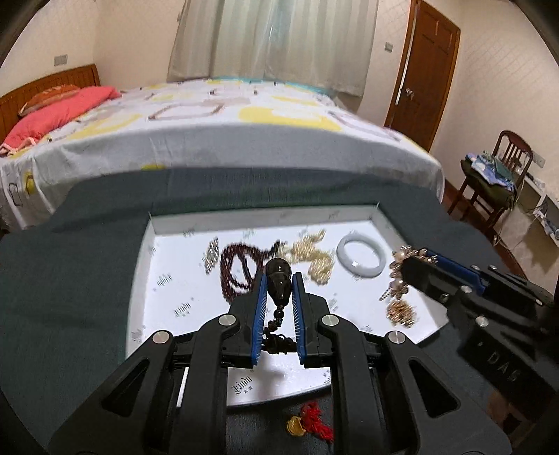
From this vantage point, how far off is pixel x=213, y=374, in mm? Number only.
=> 51
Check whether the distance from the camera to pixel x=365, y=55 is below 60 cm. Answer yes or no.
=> no
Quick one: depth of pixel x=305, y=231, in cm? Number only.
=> 28.6
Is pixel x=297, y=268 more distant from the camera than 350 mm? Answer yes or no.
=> no
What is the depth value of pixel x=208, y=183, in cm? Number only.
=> 36.9
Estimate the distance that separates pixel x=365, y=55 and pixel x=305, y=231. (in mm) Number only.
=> 1942
